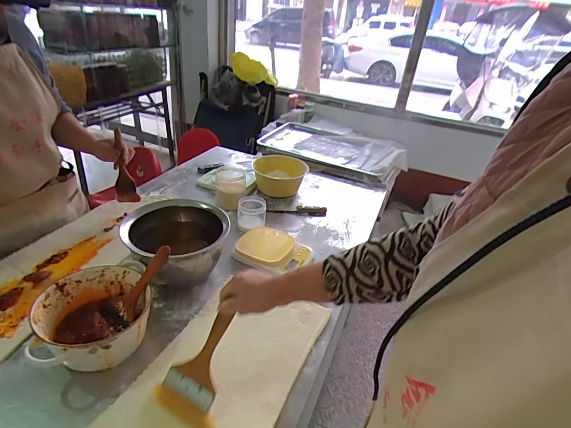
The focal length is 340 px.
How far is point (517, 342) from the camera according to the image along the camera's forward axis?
162mm

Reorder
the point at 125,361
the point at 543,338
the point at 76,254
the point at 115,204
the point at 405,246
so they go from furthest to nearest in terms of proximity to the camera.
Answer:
the point at 115,204 > the point at 76,254 > the point at 125,361 > the point at 405,246 > the point at 543,338

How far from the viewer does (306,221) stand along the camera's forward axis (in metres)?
1.085

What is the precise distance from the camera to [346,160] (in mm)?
1490

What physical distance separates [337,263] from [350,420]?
1097 mm

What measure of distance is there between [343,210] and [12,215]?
0.927m

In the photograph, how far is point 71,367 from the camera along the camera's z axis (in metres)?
0.597

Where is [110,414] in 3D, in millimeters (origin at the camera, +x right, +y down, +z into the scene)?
(-275, 314, 536)

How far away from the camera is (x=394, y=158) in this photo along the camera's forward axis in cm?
151.6

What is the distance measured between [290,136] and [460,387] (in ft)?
5.004

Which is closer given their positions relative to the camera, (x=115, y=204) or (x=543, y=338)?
(x=543, y=338)

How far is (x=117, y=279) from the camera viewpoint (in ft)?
2.297

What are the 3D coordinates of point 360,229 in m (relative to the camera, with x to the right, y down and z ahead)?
(0.233, 0.049, 1.067)

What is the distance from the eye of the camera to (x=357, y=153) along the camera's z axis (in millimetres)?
1539

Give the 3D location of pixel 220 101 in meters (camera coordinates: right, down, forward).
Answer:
(-0.472, -0.815, 2.486)

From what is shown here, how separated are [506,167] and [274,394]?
532mm

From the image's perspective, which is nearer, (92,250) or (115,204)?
(92,250)

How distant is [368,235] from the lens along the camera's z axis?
1043 millimetres

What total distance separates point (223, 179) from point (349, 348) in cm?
102.4

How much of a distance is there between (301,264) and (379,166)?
2.431ft

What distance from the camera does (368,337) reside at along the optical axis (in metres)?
1.637

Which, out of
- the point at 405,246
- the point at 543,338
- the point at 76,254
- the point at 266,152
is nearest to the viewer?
the point at 543,338
